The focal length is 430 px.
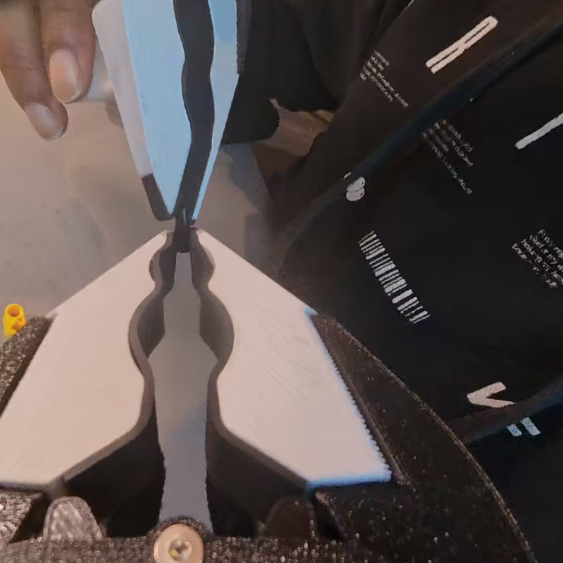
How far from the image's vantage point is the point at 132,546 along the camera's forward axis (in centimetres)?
5.0

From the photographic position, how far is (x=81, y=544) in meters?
0.05

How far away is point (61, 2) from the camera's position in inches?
4.76

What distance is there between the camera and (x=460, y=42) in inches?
9.17

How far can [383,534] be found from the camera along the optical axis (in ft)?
0.20

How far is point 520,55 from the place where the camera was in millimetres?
206

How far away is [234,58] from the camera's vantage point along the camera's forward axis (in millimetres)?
165
